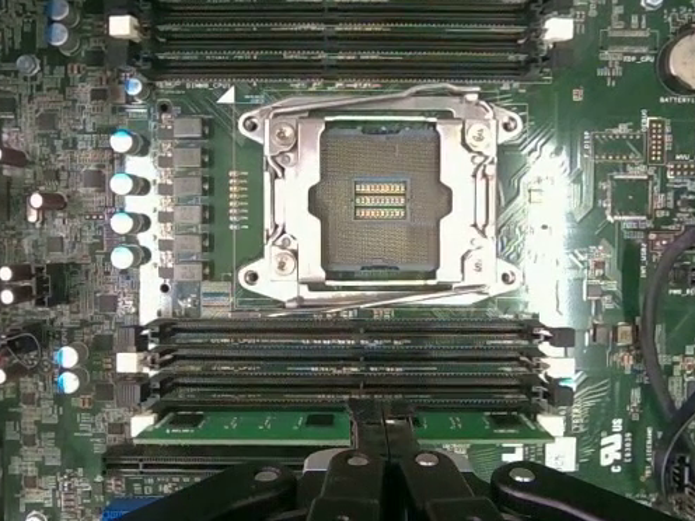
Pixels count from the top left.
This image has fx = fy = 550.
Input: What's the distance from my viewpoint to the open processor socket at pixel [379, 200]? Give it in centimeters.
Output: 20.1
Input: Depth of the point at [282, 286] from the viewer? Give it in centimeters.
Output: 20.4
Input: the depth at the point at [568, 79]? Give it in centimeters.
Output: 20.0
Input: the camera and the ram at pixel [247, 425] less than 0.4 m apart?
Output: Yes
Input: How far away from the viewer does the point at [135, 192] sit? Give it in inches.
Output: 8.0
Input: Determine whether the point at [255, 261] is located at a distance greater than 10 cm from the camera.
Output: Yes
